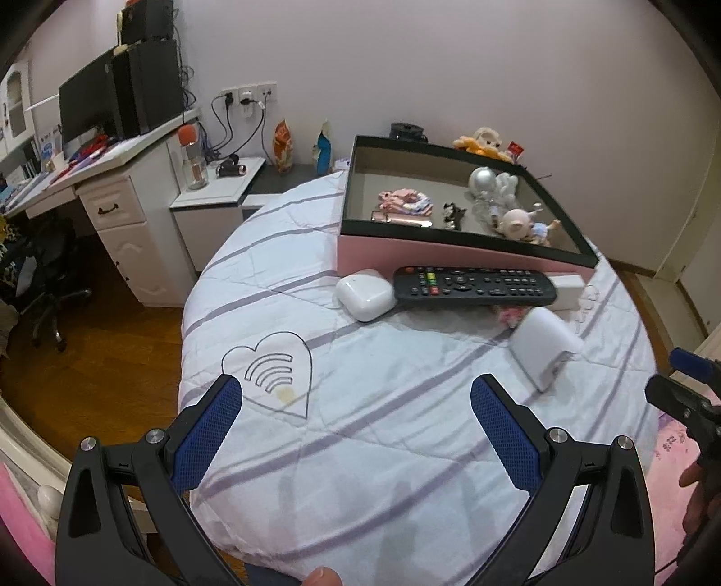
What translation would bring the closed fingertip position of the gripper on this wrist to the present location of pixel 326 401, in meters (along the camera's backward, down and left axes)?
(-0.040, 0.033, 0.017)

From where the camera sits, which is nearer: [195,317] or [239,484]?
[239,484]

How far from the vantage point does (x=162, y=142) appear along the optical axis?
70.6 cm

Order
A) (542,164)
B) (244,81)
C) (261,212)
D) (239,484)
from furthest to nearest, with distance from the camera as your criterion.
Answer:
(542,164) → (244,81) → (261,212) → (239,484)

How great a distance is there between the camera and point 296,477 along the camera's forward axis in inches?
5.36

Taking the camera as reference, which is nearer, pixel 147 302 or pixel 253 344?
pixel 253 344

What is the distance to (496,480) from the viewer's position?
13.3 centimetres

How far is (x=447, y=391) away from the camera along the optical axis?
0.18 meters

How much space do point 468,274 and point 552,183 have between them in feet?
4.74

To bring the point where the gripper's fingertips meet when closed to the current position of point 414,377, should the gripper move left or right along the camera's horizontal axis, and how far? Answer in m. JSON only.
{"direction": "right", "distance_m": 0.043}

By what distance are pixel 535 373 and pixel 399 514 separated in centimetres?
14.3

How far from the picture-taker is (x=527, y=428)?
0.221 feet

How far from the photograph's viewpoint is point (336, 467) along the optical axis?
5.59 inches

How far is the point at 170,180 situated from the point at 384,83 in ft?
2.97

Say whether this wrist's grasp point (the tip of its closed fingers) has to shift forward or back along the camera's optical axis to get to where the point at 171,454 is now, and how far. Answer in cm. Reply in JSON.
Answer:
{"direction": "back", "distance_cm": 7.4}

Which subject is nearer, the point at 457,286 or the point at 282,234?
the point at 457,286

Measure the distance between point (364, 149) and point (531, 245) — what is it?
0.27m

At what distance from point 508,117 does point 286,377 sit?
134.0cm

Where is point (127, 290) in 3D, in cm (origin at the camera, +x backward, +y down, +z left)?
(-111.9, -3.3, 120.3)

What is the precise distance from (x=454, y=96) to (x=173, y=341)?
154.2cm

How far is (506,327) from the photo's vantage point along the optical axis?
0.722 feet

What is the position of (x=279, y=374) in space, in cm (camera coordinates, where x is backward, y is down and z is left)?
(-18.0, 5.3, 5.0)

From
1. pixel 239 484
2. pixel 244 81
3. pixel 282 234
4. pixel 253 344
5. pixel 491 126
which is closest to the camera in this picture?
pixel 239 484

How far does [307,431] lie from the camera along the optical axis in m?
0.16

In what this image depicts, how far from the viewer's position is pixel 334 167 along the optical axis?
3.440ft

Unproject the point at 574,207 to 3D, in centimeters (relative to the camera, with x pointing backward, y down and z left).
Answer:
(-120.2, -52.9, -132.2)

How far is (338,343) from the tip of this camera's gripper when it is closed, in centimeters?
7.0
